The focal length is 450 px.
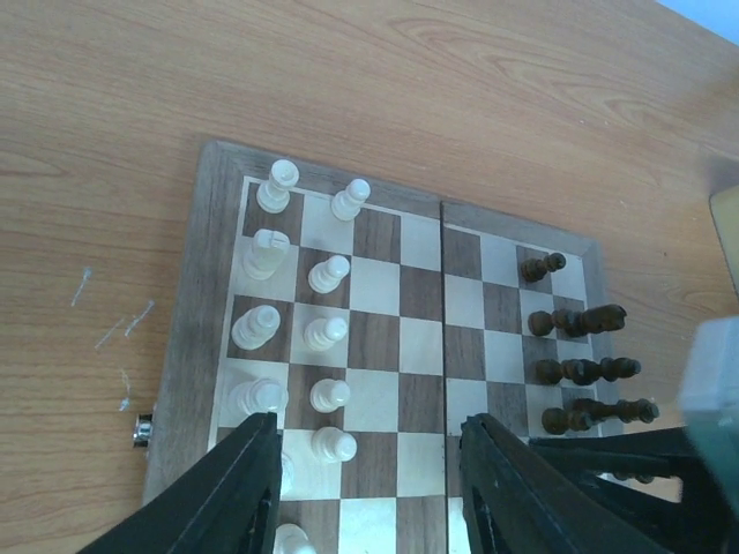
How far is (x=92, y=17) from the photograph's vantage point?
0.252 meters

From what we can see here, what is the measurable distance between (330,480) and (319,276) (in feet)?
0.320

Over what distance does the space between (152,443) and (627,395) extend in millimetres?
331

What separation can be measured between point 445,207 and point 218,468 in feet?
0.790

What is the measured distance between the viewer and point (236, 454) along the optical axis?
7.2cm

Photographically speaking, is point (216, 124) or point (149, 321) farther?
point (216, 124)

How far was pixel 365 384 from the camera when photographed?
232 millimetres

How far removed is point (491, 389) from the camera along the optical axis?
0.263 metres

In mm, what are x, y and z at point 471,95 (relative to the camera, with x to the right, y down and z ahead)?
(85, -148, 363)

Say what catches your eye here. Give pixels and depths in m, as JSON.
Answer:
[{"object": "board", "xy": [404, 260], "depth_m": 0.262}]

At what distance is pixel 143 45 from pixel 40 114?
7.2cm

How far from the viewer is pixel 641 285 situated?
0.387 meters

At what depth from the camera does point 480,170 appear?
345 millimetres

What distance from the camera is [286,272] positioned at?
231 mm

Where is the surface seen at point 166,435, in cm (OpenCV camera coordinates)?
(-8.4, 6.7, 19.0)

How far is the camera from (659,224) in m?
0.423

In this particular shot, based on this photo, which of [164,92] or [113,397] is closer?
[113,397]

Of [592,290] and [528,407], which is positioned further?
[592,290]
